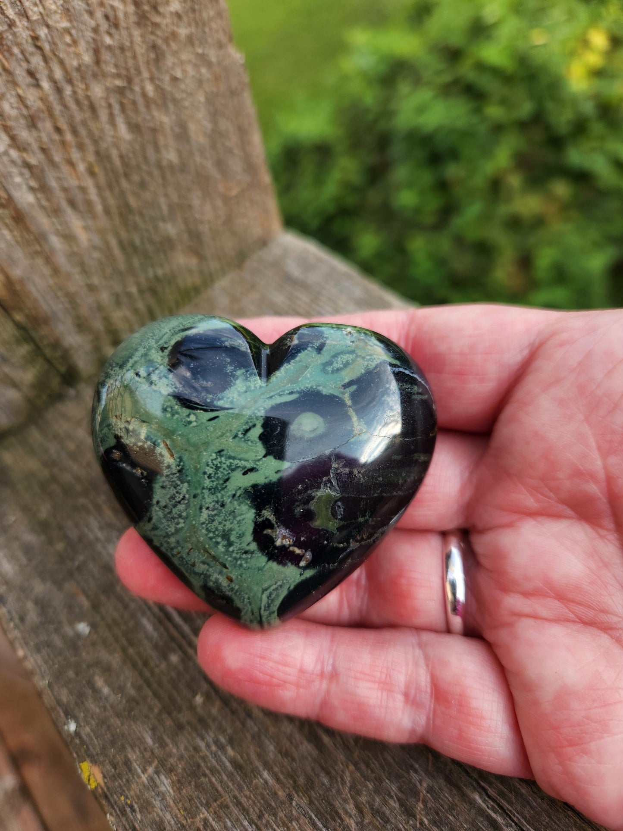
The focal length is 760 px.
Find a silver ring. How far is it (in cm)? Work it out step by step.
Location: (454, 581)
Endpoints: (452, 531), (456, 634)
Size in the image = sqrt((456 - 452)^2 + (634 - 531)^2) = 103 px
Physical size ≈ 2.1 cm
Depth = focal length * physical size / size in the image = 760 * 2.1 / 103 = 15.5 cm
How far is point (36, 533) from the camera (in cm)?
16.0
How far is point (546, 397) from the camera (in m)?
0.15
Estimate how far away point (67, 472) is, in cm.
16.7
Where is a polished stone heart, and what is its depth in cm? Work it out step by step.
Location: (262, 455)
Endpoints: (93, 437), (424, 469)
Size in the image = sqrt((424 - 93)^2 + (469 - 437)^2) = 333 px
Physical size ≈ 6.0 cm
Depth = focal length * physical size / size in the image = 760 * 6.0 / 333 = 13.7 cm
